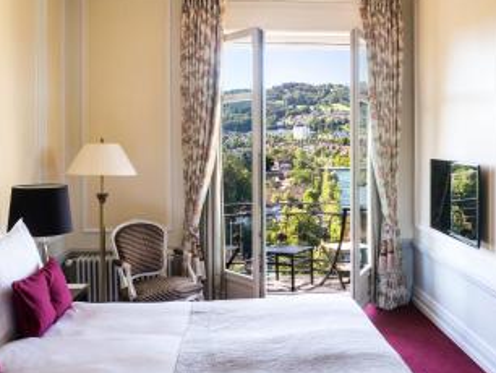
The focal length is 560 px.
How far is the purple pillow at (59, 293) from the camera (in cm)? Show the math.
Edges: (49, 258), (64, 313)
Actual size ≈ 30.0 cm
Apparent size = √((64 - 49)² + (313 - 258)²) = 57 px
Depth = focal length × actual size / apparent size = 560 × 30.0 / 57 = 294.7 cm
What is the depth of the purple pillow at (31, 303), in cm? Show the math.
Edges: (29, 275), (37, 336)
Actual size ≈ 28.5 cm
Apparent size = √((37 - 29)² + (336 - 275)²) = 62 px
Depth = focal length × actual size / apparent size = 560 × 28.5 / 62 = 257.4 cm
